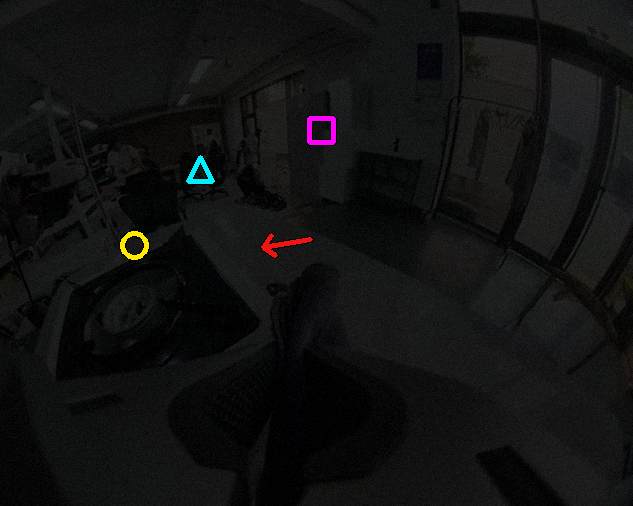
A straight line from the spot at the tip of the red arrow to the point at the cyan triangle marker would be 450cm long.
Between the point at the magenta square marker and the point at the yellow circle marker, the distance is 262cm.
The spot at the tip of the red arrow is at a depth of 38cm.
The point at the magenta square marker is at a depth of 229cm.
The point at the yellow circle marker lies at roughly 37cm from the camera.
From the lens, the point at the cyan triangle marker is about 355cm away.
